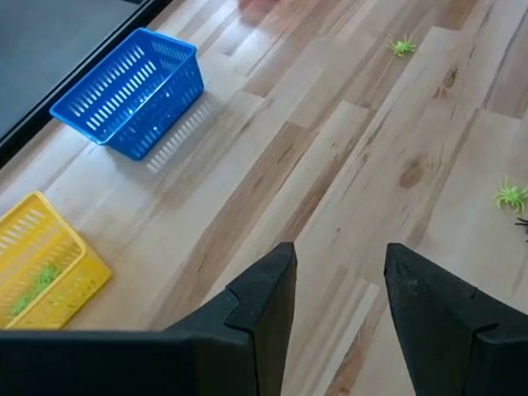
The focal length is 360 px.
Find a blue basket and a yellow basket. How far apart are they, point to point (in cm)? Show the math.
Blue basket: at (125, 102), depth ≈ 46.6 cm
Yellow basket: at (32, 242), depth ≈ 36.4 cm
Gap across the image ≈ 17.6 cm
Depth gap = 46.6 - 36.4 = 10.2 cm
Straight-line distance = sqrt(gap across the image^2 + depth gap^2) = sqrt(17.6^2 + 10.2^2) = 20.3 cm
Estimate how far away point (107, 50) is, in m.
0.518
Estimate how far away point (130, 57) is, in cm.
45.5
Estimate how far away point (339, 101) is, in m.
0.402
